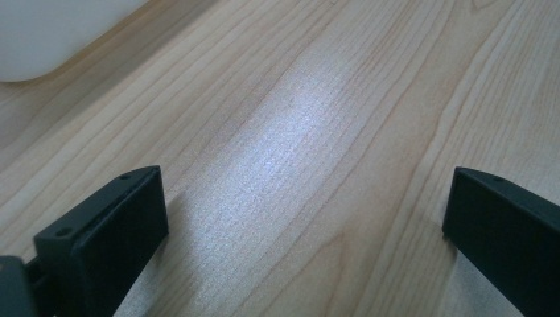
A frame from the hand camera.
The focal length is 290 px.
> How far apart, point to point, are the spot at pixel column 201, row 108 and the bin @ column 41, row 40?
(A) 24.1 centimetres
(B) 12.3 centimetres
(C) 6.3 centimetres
C
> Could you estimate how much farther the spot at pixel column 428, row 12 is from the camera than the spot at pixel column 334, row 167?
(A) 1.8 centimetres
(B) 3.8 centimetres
B
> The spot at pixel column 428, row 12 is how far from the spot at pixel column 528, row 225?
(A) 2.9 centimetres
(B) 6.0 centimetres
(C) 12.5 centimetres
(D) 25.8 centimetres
C
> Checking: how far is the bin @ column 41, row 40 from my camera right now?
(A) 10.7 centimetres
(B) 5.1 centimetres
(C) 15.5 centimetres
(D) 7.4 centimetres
A
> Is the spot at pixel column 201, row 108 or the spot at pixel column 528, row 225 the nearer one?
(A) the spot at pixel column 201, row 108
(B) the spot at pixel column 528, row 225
B
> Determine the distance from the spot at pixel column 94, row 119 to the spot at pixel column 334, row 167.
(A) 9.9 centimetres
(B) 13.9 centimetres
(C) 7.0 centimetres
A
